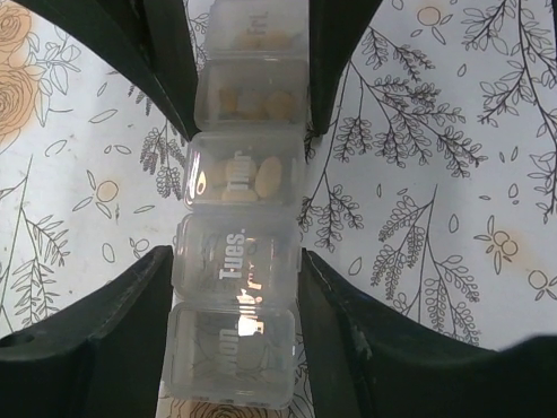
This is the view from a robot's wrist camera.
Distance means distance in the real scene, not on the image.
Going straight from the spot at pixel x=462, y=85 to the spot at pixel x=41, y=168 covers 0.17 meters.
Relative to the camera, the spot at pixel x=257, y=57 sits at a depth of 0.16 meters.
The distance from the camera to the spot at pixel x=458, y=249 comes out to 0.16 meters.
